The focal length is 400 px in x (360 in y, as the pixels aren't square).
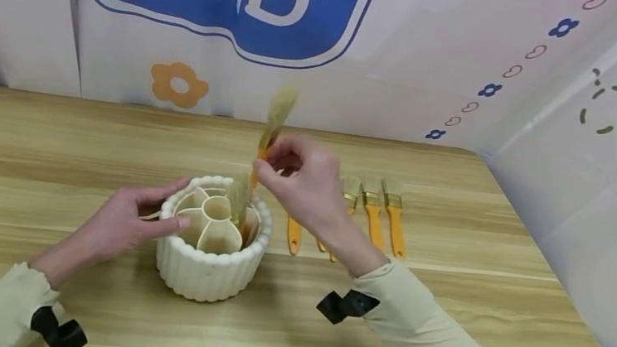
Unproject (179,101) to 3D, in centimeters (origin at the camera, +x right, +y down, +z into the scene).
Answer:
(-22.8, -14.1, 67.5)

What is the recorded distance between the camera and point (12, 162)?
20.07 inches

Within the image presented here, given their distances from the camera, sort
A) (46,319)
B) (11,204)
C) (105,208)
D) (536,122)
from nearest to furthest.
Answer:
(46,319), (105,208), (11,204), (536,122)

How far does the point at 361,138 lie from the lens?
0.777 metres

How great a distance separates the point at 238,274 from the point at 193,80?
379mm

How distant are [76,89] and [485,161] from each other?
0.778 m

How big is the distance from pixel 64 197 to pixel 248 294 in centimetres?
28.5

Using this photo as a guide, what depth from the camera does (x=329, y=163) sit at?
0.384 m

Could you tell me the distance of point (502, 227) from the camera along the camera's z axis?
719 mm

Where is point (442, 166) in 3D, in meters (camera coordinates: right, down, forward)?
(0.240, -0.018, 0.791)

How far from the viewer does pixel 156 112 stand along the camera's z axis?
0.672 metres

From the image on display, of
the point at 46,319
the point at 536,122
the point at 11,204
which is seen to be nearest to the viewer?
the point at 46,319

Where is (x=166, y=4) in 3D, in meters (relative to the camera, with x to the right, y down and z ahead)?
(-0.202, -0.273, 0.532)

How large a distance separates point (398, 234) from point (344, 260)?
11.28 inches

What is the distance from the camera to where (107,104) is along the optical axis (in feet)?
2.147

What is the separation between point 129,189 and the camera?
0.392 metres

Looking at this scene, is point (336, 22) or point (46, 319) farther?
point (336, 22)

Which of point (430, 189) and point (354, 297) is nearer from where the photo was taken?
point (354, 297)

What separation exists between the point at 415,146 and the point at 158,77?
0.500 metres

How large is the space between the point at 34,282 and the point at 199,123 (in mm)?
429

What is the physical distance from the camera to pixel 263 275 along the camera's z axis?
526 mm

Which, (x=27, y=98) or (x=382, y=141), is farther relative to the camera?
(x=382, y=141)

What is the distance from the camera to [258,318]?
483 millimetres
